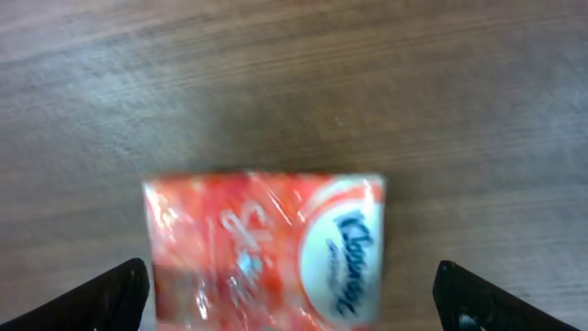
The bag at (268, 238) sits 17 mm from the gripper's fingertips.
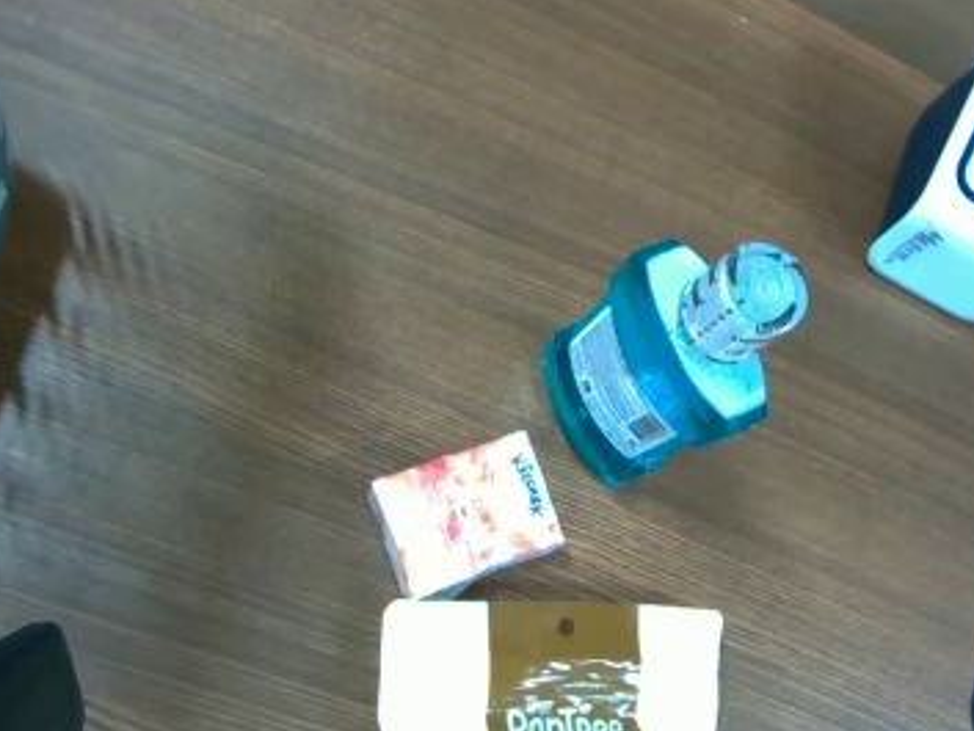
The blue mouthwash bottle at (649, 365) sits 235 mm from the gripper's fingertips.
